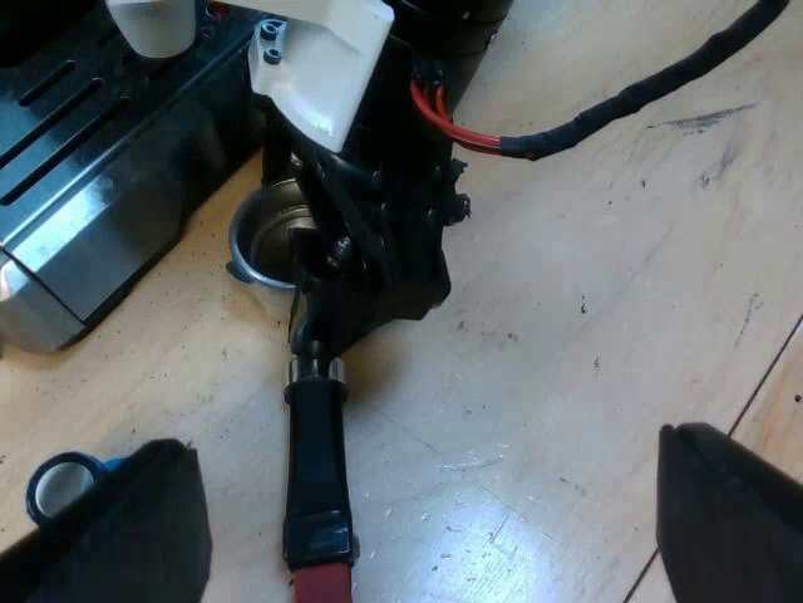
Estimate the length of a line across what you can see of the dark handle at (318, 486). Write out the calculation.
Real size ≈ 7.0 cm
Edges: (318, 377), (318, 564)
Size in pixels = 564 − 377 = 187 px
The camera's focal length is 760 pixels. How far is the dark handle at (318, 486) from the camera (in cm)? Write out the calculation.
Distance = focal length × real size ÷ size in pixels = 760 × 7.0 ÷ 187 = 28.4 cm
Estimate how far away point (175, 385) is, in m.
0.322
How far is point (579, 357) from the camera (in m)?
0.338
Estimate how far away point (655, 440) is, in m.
0.325
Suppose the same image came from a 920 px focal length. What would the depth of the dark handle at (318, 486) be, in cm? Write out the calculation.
Distance = focal length × real size ÷ size in pixels = 920 × 7.0 ÷ 187 = 34.4 cm
